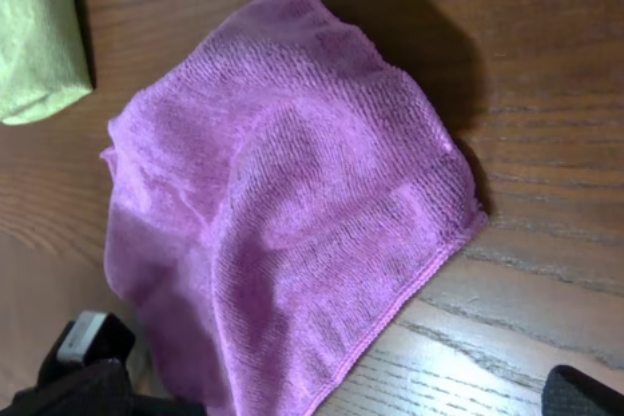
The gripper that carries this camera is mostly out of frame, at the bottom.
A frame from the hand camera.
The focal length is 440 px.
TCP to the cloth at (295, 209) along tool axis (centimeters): 11.1
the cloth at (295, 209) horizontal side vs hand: left
